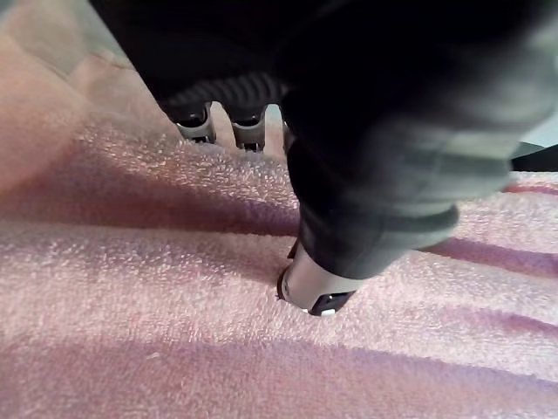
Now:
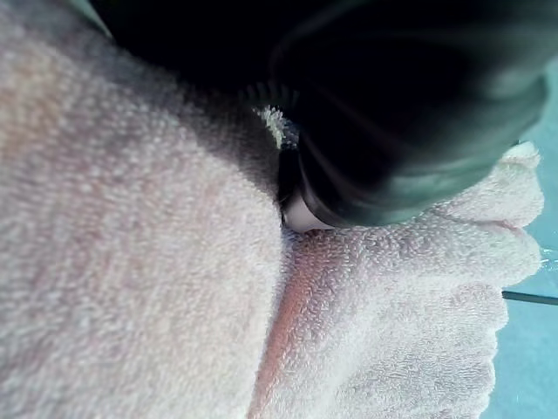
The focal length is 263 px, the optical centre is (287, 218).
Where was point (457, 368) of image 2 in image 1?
out of view
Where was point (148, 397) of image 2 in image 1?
out of view
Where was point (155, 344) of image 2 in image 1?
out of view
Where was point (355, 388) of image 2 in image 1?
out of view
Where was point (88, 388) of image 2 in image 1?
out of view
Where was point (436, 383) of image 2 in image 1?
out of view
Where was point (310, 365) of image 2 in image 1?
out of view
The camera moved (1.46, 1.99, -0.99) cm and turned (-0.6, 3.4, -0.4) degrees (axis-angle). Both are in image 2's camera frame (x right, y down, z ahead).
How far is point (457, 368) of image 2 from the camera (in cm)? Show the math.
Same point in image 1: out of view, so can't triangulate
Estimated depth ≈ 12.4 cm
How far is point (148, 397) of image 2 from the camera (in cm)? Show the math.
Same point in image 1: out of view, so can't triangulate
Estimated depth ≈ 7.2 cm
